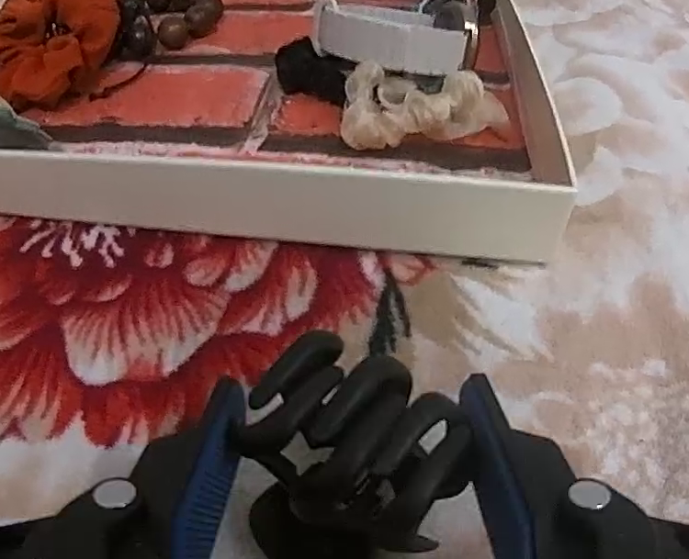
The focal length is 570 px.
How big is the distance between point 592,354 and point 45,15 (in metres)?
0.304

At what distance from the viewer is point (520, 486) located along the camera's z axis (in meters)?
0.081

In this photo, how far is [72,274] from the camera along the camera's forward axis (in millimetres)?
191

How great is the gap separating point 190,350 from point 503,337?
98mm

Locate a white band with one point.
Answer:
(394, 32)

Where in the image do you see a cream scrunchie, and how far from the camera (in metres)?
(412, 106), 0.221 metres

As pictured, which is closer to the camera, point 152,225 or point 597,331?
point 597,331

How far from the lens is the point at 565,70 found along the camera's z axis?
0.282 meters

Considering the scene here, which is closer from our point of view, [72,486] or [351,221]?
[72,486]

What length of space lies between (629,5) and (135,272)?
0.376m

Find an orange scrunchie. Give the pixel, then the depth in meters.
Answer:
(45, 41), 0.252 meters

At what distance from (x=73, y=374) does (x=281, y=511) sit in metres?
0.084

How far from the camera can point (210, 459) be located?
9.0 centimetres

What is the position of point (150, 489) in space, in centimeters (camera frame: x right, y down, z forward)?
(-3.0, 3.3, 8.1)

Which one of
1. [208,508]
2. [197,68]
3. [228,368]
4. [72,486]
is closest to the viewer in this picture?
[208,508]

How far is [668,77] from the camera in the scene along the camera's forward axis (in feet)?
0.893

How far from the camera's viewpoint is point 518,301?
0.600ft

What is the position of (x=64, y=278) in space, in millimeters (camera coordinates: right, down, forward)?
(-102, 1, 189)

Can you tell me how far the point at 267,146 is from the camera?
0.769 ft

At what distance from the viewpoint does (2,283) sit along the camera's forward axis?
18.6cm

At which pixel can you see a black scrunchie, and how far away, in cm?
[307,69], 25.8 cm

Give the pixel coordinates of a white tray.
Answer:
[256, 202]
